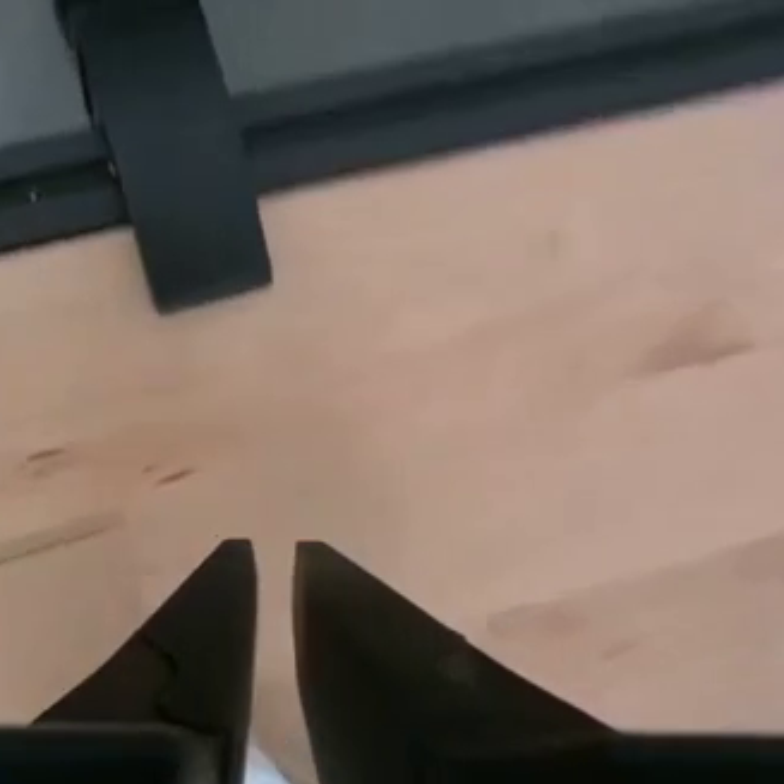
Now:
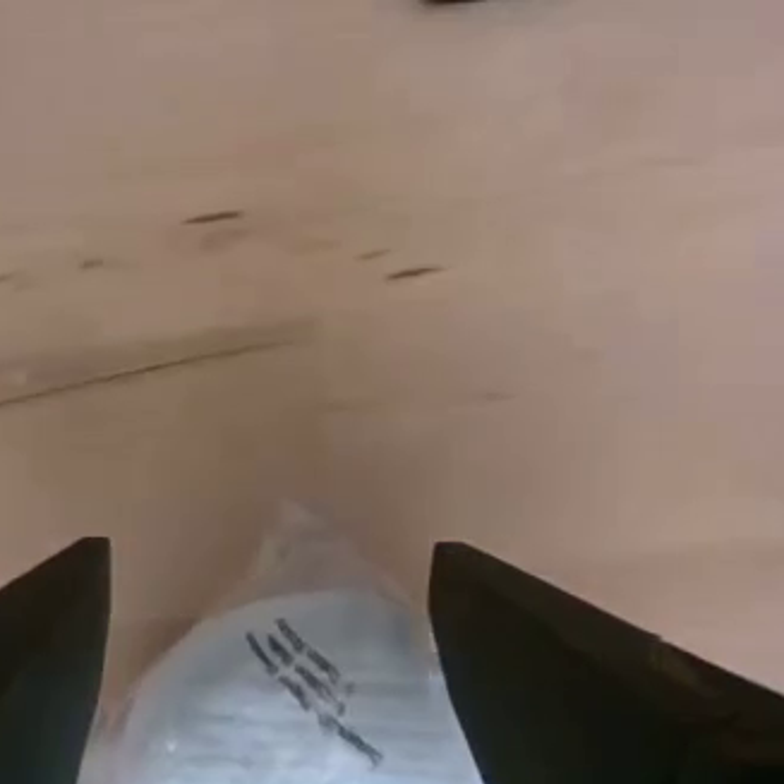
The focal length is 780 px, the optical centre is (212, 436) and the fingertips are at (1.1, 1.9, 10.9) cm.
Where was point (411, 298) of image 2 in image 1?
[177, 493]
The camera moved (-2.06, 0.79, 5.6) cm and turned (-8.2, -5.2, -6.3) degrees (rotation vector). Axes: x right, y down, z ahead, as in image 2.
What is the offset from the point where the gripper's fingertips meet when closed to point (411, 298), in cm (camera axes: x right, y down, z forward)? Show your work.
In image 1: (177, 493)
Lens distortion: small
Corrected for the turn = (177, 493) rotated by (8.2, 5.2, 6.3) degrees = (248, 381)
Parallax in x = 248 - 411 = -163 px
Pixels from centre = 248 - 212 = 36 px
Depth = (focal length * move right - pixels from centre * move ahead) / parallax = (780 * (-2.06) - 36 * 5.6) / (-163) = (-1606.8 - 201.6) / (-163) = -1808.4 / (-163) = 11.1 cm
Right of the camera = (x - centre x) * depth / focal length = (411 - 212) * 11.1 / 780 = 2.8 cm
Down from the camera = (y - centre y) * depth / focal length = (298 - 436) * 11.1 / 780 = -2.0 cm
From the fingertips = (right, down, depth) - fingertips = (2.8, -2.0, 11.1) - (1.1, 1.9, 10.9) = (1.7, -3.9, 0.2) cm
Between the fingers? no
